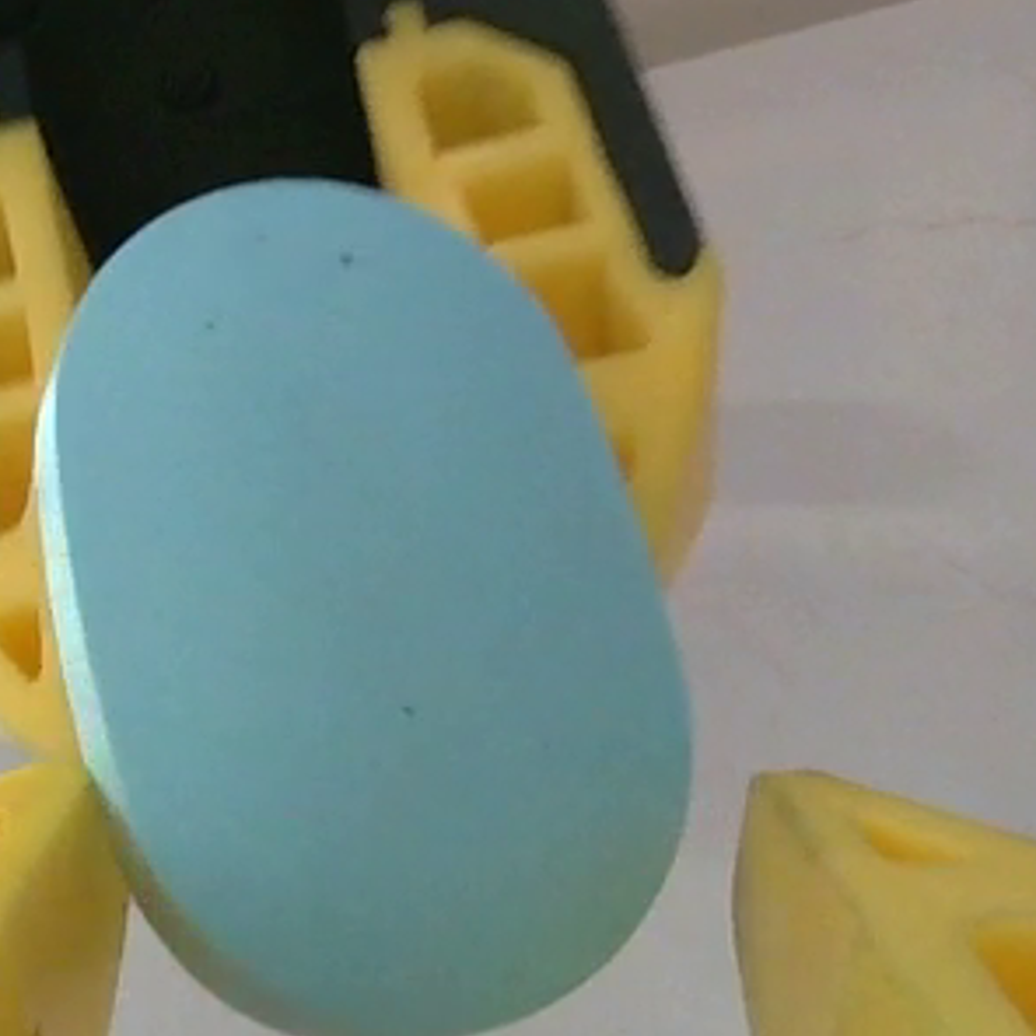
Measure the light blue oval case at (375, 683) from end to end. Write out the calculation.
Physical span: about 5.9 cm
Edges: (251, 187), (463, 1033)
Span in pixels = sqrt((463 - 251)^2 + (1033 - 187)^2) = 872 px
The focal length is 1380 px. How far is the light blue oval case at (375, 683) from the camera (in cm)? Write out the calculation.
Depth = focal length * physical span / span in pixels = 1380 * 5.9 / 872 = 9.3 cm
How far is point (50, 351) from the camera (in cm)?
12.1
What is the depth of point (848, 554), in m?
0.475
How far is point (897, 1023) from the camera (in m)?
0.065
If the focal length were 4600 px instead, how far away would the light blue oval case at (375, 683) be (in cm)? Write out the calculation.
Depth = focal length * physical span / span in pixels = 4600 * 5.9 / 872 = 31.1 cm
